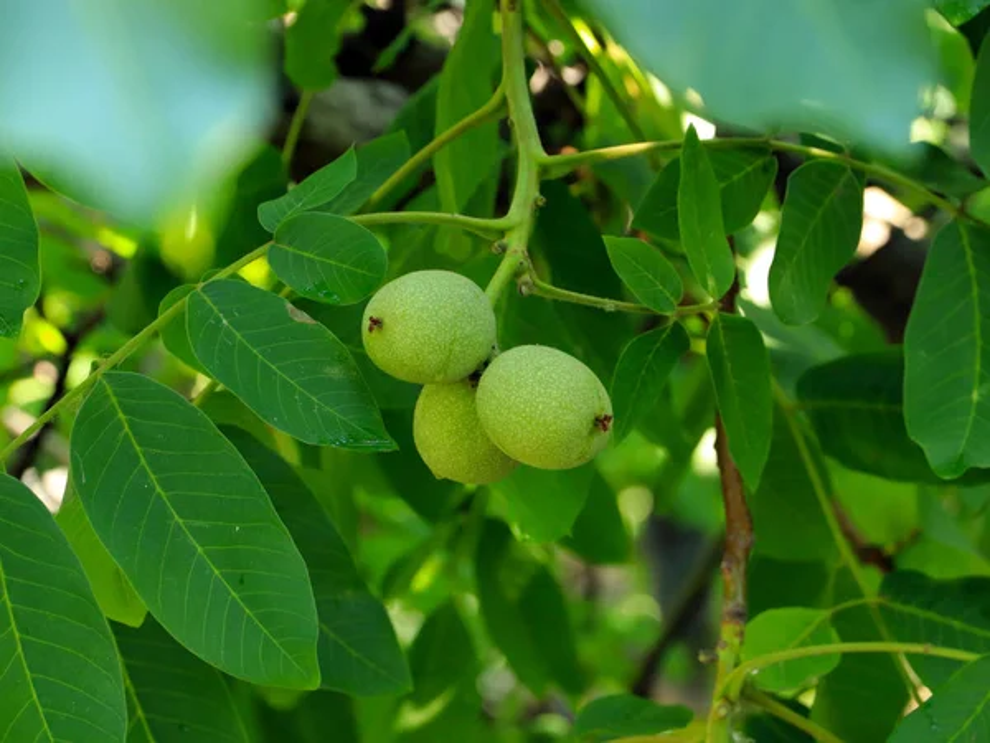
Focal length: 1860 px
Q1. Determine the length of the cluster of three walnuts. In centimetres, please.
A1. approximately 9.3 cm

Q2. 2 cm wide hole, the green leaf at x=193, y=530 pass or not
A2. no

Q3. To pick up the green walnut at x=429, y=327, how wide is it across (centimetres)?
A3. approximately 3.8 cm

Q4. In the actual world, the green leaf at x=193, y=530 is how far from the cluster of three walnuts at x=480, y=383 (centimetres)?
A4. approximately 11.1 cm

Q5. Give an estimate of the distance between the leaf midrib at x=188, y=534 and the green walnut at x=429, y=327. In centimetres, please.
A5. approximately 10.7 cm

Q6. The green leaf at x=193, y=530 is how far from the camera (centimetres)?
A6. approximately 62.8 cm

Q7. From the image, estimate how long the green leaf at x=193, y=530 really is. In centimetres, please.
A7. approximately 12.3 cm

